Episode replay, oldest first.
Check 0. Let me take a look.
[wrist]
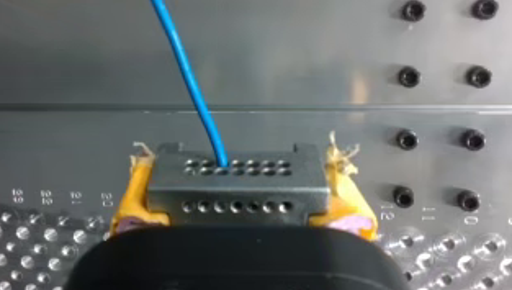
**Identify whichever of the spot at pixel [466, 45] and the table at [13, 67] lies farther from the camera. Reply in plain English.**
Of the spot at pixel [466, 45] and the table at [13, 67], the camera is farther from the table at [13, 67].

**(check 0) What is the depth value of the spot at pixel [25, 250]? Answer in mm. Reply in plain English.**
The spot at pixel [25, 250] has a depth from the camera of 310 mm.

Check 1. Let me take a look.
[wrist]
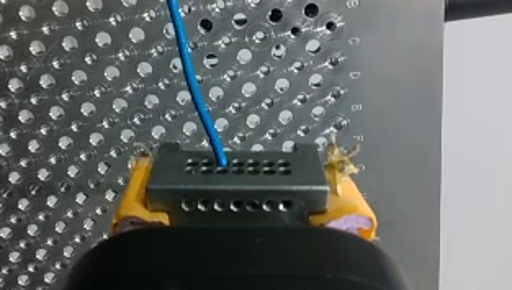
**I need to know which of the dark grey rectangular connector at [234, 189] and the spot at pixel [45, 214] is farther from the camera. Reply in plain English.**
Looking at the dark grey rectangular connector at [234, 189] and the spot at pixel [45, 214], the one further back is the spot at pixel [45, 214].

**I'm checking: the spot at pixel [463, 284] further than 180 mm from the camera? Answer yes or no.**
Yes.

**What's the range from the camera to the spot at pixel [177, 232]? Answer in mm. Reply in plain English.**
The camera is separated from the spot at pixel [177, 232] by 90 mm.

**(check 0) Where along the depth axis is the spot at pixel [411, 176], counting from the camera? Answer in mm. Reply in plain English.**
From where the picture was taken, the spot at pixel [411, 176] is about 251 mm away.

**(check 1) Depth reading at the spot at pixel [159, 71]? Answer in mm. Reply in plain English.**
The spot at pixel [159, 71] appears at a camera distance of 294 mm.

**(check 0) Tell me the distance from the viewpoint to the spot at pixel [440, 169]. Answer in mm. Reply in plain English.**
The spot at pixel [440, 169] is at a depth of 248 mm.

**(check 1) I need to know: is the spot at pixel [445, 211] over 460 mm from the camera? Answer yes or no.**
No.

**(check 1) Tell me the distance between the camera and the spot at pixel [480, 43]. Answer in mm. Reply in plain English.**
Judging by eye, the spot at pixel [480, 43] is 319 mm from the camera.

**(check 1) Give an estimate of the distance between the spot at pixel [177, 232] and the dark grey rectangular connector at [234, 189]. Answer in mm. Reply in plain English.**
The spot at pixel [177, 232] and the dark grey rectangular connector at [234, 189] sit about 33 mm from each other.

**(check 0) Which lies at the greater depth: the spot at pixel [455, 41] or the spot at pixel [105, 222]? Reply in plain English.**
Given the spot at pixel [455, 41] and the spot at pixel [105, 222], the farther one from the lens is the spot at pixel [105, 222].

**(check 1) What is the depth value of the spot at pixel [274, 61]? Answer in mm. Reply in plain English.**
The distance between the camera and the spot at pixel [274, 61] comes out to 291 mm.

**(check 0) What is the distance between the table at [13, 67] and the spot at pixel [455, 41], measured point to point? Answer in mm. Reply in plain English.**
The Euclidean distance from the table at [13, 67] to the spot at pixel [455, 41] measures 236 mm.

